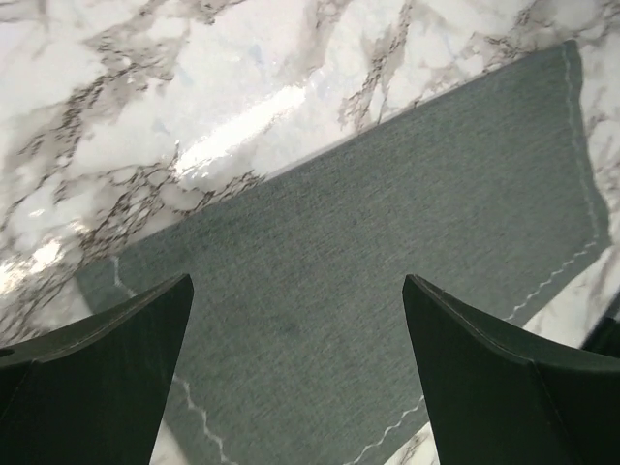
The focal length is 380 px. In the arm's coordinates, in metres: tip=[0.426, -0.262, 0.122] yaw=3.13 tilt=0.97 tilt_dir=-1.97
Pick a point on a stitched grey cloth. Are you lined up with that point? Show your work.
Stitched grey cloth: at (468, 193)
Going straight down, the gripper lands at: (220, 265)
Offset right in the picture: about 0.224 m
Offset up in the picture: about 0.058 m
Picture right, in the arm's axes = (cos(yaw), sin(yaw)) = (cos(3.13), sin(3.13)) = (-1.000, 0.012)
Picture up, in the arm's axes = (-sin(yaw), cos(yaw)) = (-0.012, -1.000)
Move = offset right * picture right + offset up * picture up = 0.224 * (-1.000, 0.012) + 0.058 * (-0.012, -1.000) = (-0.225, -0.055) m
Target = tip + move = (0.426, -0.262) + (-0.225, -0.055) = (0.201, -0.317) m
Distance to move = sqrt((-0.225)^2 + (-0.055)^2) = 0.232 m
Lined up (within 0.02 m)? 0.232 >= 0.02, so no
